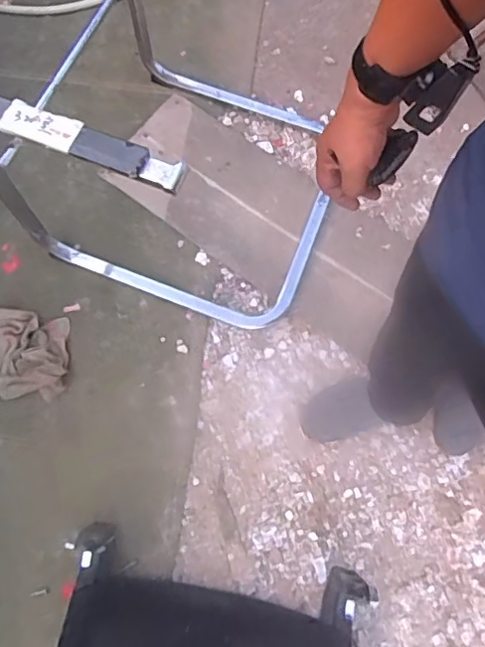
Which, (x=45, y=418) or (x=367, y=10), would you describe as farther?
(x=367, y=10)

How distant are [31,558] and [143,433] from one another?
0.927ft

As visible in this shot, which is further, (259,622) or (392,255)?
(392,255)

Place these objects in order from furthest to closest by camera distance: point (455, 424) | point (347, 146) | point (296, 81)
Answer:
point (296, 81) → point (455, 424) → point (347, 146)

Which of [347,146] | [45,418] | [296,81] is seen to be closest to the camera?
[347,146]

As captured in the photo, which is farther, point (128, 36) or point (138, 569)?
point (128, 36)

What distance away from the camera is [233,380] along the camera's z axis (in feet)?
3.848

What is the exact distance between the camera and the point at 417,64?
43.8cm

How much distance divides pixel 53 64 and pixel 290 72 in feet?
2.021

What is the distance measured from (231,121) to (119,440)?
2.497 ft

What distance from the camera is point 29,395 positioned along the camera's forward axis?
1.150 metres

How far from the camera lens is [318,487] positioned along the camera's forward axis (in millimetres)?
1125

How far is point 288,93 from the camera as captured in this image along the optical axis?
4.305ft

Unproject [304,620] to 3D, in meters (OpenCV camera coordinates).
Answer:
(0.109, 0.495, 1.063)

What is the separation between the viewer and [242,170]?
4.190 ft

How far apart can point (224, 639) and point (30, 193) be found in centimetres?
96.5

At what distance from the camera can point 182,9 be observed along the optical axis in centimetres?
142.4

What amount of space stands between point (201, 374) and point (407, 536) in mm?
489

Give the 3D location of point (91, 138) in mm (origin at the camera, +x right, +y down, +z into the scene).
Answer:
(-183, -229, 648)

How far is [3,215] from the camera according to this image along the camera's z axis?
1232mm

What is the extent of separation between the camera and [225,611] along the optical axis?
1081 millimetres

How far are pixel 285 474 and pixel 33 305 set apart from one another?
627 mm

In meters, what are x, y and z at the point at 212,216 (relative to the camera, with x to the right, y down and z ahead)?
(-0.069, -0.257, 1.250)
